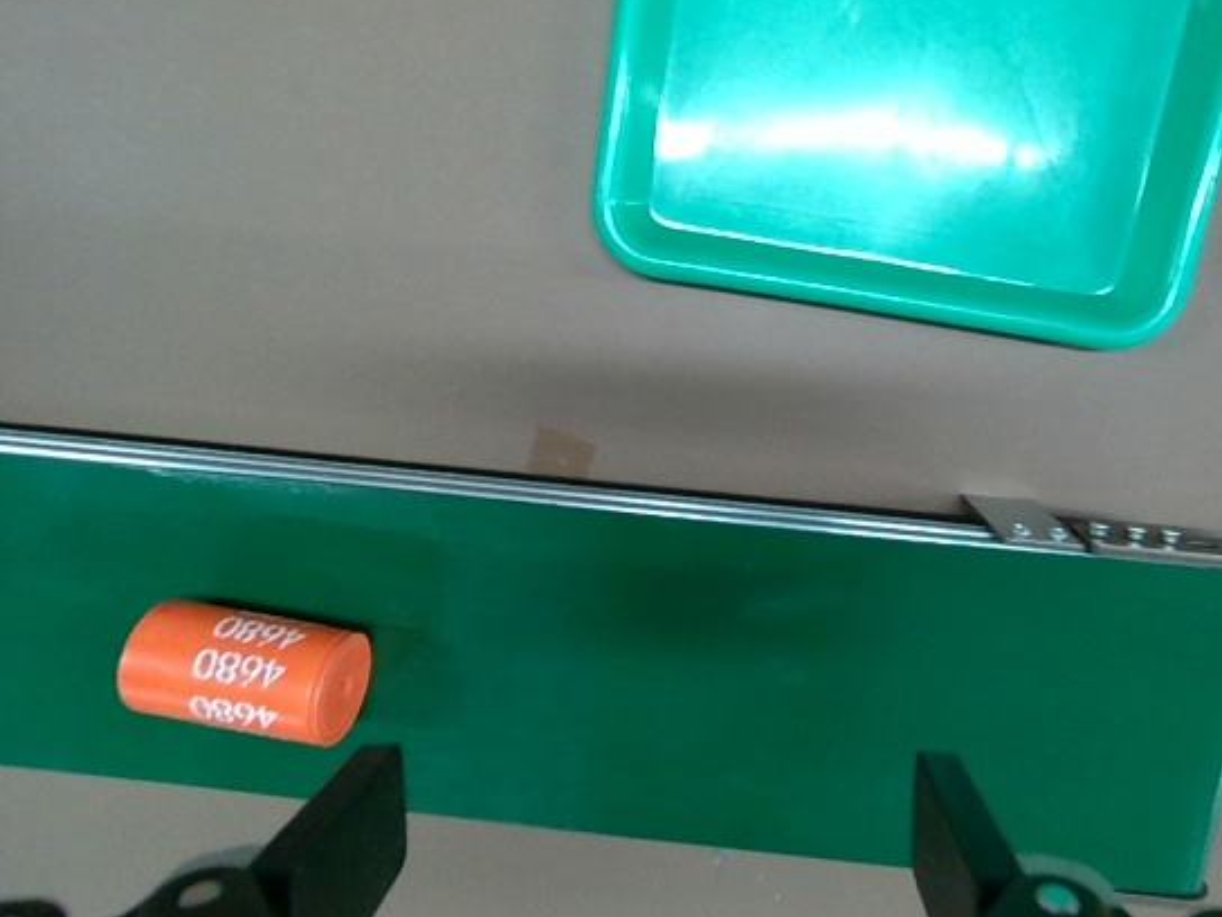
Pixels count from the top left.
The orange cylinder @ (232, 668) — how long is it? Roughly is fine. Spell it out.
nine centimetres
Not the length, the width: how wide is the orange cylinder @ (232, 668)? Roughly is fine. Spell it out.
five centimetres
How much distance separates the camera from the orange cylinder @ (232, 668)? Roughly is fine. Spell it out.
thirty-four centimetres
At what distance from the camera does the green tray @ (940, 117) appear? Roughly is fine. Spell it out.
thirty-seven centimetres
